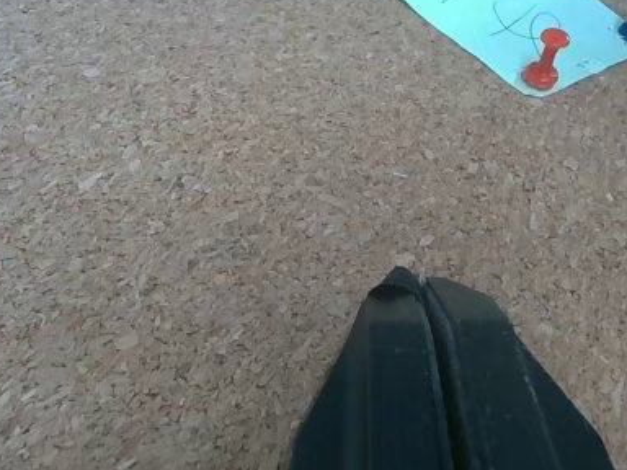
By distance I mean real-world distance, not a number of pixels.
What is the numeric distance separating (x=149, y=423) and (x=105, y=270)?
1.17 inches

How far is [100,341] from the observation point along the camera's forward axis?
10.1cm

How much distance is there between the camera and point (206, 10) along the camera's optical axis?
16.8 centimetres

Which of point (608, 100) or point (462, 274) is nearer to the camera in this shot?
point (462, 274)

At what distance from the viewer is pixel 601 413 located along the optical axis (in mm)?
95

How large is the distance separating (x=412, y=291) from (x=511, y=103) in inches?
2.81

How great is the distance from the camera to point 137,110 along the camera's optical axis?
0.140 m

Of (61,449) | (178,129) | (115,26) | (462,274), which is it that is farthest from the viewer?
(115,26)

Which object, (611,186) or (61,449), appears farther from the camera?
(611,186)

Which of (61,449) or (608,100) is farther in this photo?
(608,100)

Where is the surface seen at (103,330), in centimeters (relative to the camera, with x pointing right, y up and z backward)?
(-3.2, -1.5, -10.3)

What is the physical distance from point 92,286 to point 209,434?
0.034 metres

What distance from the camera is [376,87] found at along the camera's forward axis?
149mm

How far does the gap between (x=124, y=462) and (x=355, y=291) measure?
44 millimetres

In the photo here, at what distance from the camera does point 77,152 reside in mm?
130

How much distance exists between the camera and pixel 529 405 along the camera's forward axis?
6.8 centimetres

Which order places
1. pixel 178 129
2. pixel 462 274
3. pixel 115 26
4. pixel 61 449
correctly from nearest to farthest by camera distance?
pixel 61 449 → pixel 462 274 → pixel 178 129 → pixel 115 26

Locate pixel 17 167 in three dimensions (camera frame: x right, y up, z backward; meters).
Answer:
(-0.056, 0.013, -0.127)

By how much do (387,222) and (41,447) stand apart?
0.218ft

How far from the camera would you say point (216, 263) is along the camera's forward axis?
112 mm

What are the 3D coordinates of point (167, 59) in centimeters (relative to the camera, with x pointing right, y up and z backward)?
(-3.3, 4.0, -15.3)

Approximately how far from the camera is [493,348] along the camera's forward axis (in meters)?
0.077

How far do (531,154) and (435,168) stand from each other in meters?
0.023
